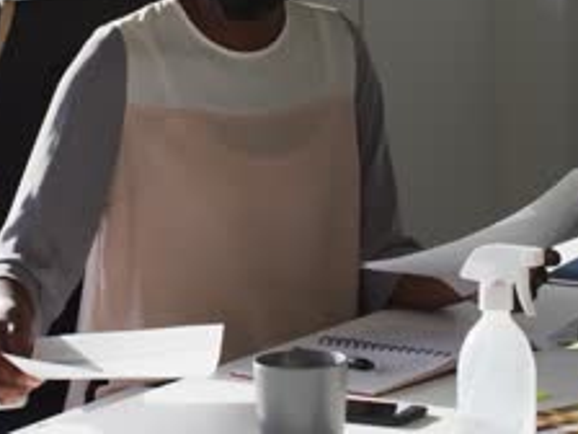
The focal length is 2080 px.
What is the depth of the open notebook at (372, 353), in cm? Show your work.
Edges: (245, 378), (460, 311)
Actual span ≈ 25.8 cm
Span in the image = √((460 − 245)² + (378 − 311)²) = 225 px
Distance from the camera = focal length × actual span / span in the image = 2080 × 25.8 / 225 = 238.5 cm
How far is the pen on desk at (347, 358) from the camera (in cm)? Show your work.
Edges: (311, 349), (375, 366)
Actual span ≈ 7.3 cm
Span in the image = √((375 − 311)² + (366 − 349)²) = 66 px
Distance from the camera = focal length × actual span / span in the image = 2080 × 7.3 / 66 = 230.1 cm
